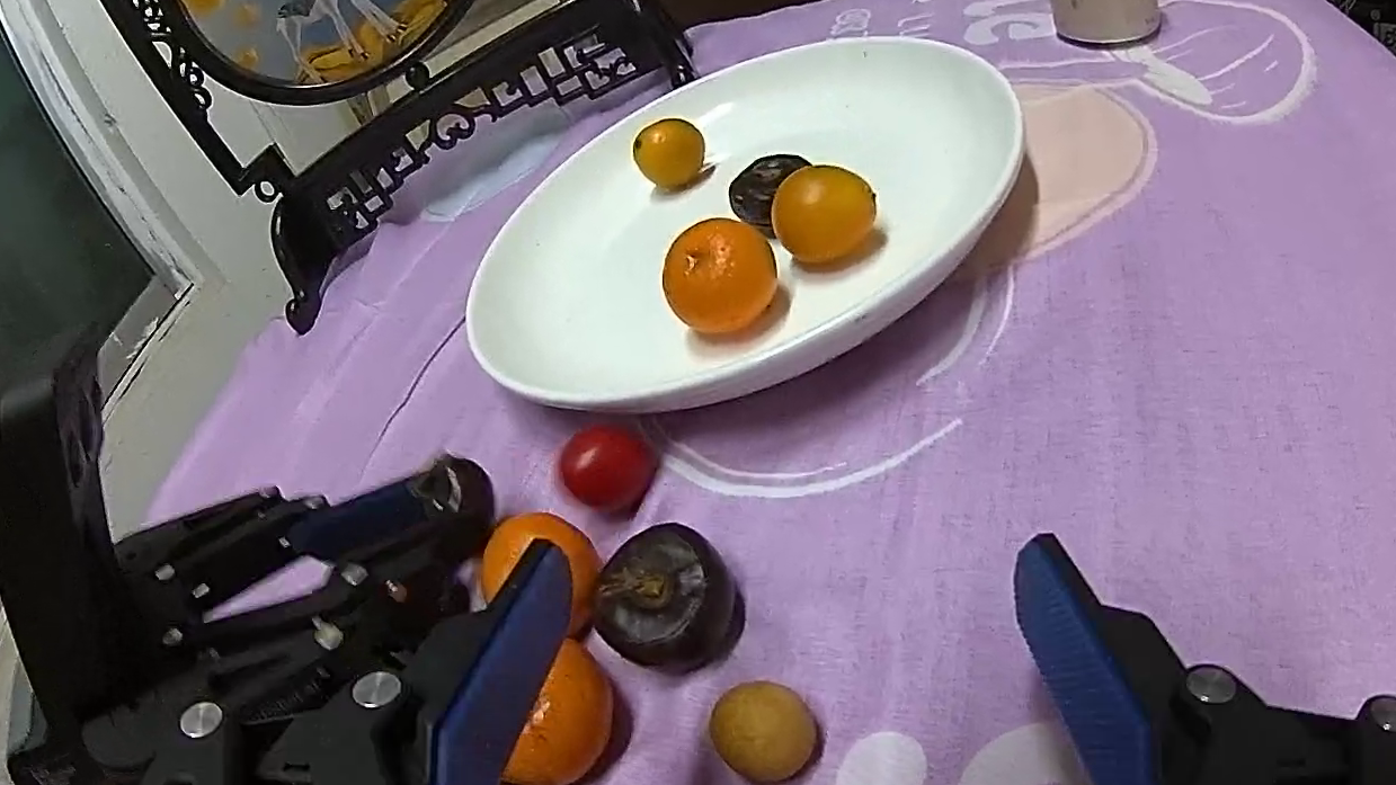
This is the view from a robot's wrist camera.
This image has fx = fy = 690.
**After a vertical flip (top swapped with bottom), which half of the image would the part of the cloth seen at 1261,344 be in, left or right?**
Right.

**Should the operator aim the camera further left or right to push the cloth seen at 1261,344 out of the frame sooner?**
Left.

